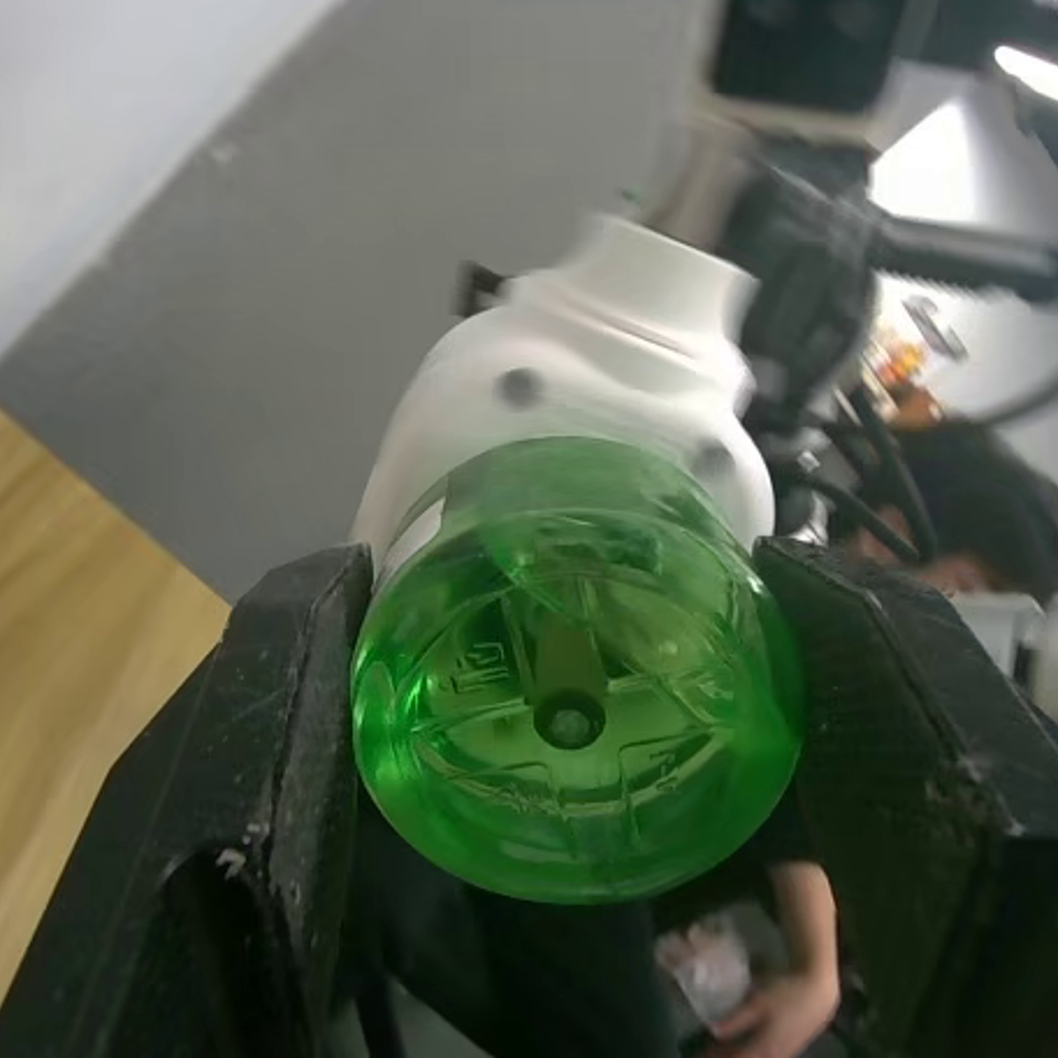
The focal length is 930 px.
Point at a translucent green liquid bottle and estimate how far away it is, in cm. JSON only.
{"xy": [576, 680], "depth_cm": 8.9}
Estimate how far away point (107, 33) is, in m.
0.345
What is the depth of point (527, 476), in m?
0.111
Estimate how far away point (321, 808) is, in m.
0.072
